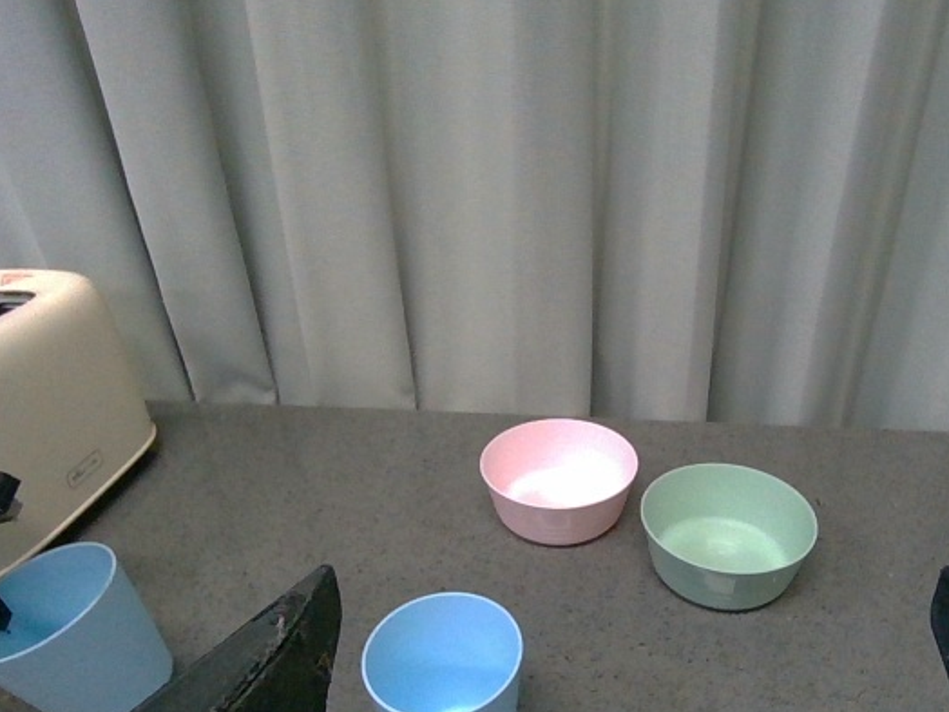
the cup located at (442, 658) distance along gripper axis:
19.9 centimetres
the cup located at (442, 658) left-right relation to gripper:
left
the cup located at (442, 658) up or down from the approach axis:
down
